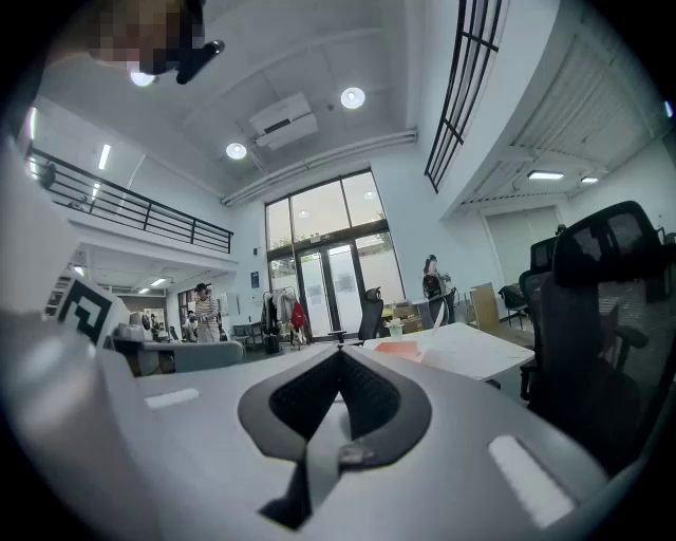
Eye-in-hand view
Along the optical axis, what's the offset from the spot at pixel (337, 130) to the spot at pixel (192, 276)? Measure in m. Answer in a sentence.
The spot at pixel (192, 276) is farther by 1.12 meters.
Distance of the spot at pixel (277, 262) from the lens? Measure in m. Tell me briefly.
Depth: 4.37 meters.
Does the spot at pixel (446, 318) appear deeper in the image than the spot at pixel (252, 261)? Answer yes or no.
No
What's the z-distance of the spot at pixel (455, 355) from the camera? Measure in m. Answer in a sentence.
The camera is 0.54 meters from the spot at pixel (455, 355).
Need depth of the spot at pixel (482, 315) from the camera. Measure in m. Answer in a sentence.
The spot at pixel (482, 315) sits about 2.57 meters away.
